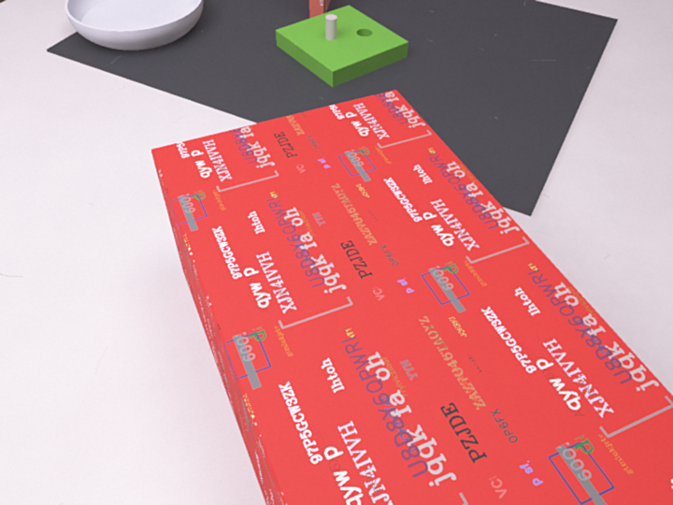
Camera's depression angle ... 48 deg
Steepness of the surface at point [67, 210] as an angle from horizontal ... 0 deg
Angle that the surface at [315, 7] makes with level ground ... 90 deg
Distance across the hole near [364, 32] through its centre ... 1.4 centimeters
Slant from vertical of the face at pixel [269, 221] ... 90 deg
